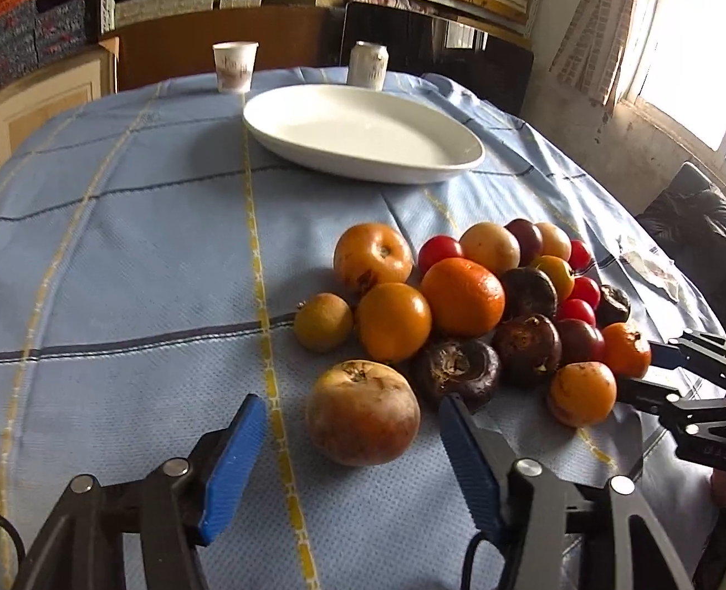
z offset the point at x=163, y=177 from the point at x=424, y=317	0.095 m
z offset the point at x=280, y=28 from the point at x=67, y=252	0.798 m
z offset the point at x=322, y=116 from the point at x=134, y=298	0.213 m
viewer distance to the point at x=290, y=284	0.196 m
